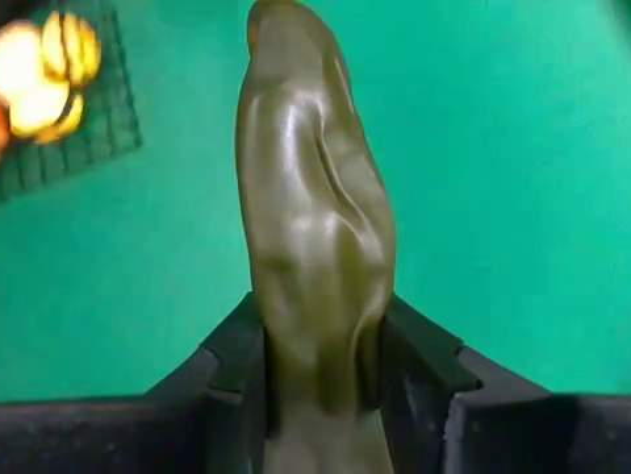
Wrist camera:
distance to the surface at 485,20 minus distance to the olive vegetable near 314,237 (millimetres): 280
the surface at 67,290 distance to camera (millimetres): 402
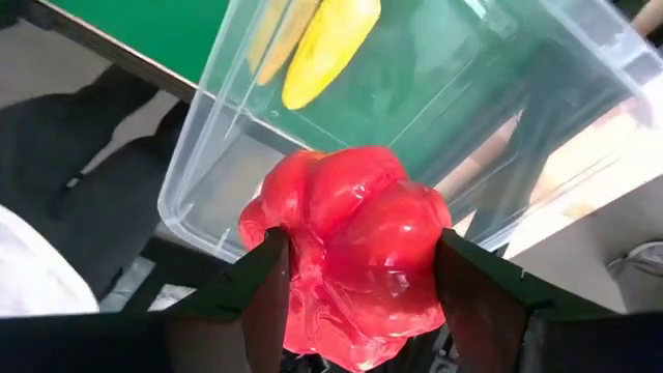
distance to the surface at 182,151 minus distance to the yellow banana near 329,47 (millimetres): -69
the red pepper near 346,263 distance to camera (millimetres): 101
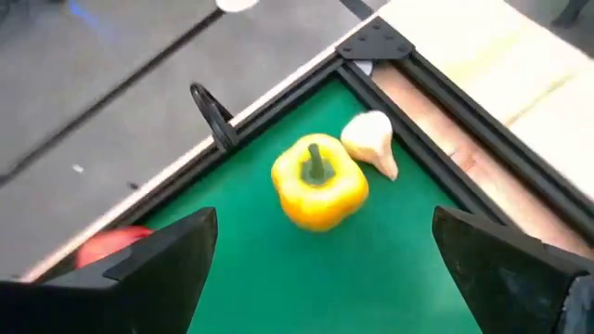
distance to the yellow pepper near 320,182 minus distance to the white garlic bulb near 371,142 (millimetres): -38
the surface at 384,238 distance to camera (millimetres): 279
